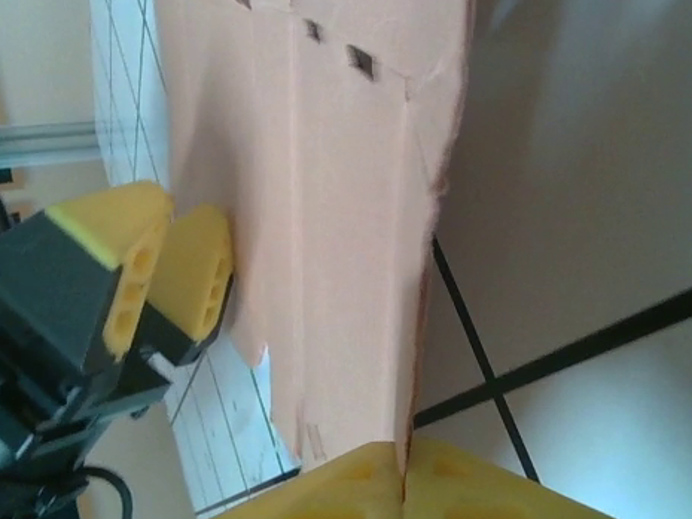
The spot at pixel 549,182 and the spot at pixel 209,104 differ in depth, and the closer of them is the spot at pixel 549,182.
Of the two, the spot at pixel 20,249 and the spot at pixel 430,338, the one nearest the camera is the spot at pixel 430,338.
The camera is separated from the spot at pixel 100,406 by 23.0 cm.
